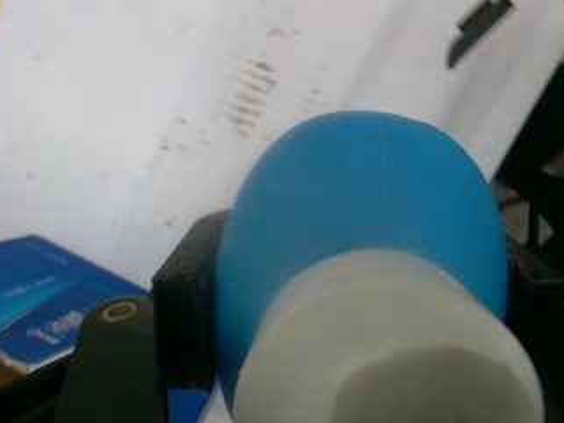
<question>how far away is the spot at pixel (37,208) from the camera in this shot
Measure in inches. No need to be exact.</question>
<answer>I'd say 17 in.</answer>
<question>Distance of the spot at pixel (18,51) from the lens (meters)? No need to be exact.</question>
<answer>0.41 m.</answer>
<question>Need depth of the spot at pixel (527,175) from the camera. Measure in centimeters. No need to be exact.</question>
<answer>It's roughly 44 cm from the lens.</answer>
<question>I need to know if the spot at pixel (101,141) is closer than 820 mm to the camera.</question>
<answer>yes</answer>
